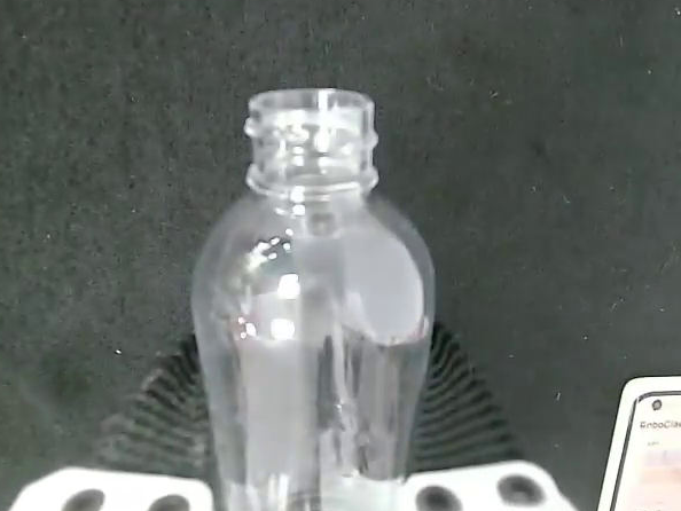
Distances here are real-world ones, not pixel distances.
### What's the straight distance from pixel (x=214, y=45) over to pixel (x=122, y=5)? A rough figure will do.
About 31 mm apart.

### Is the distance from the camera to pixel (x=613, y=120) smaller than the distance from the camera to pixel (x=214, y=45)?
No

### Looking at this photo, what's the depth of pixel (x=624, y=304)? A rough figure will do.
I'd say 224 mm.

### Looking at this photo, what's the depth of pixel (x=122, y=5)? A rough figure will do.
Close to 171 mm.

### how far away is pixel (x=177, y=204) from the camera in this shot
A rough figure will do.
I'd say 186 mm.

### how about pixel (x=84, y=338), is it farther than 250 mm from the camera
No

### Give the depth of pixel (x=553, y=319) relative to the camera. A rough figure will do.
It's 219 mm away.

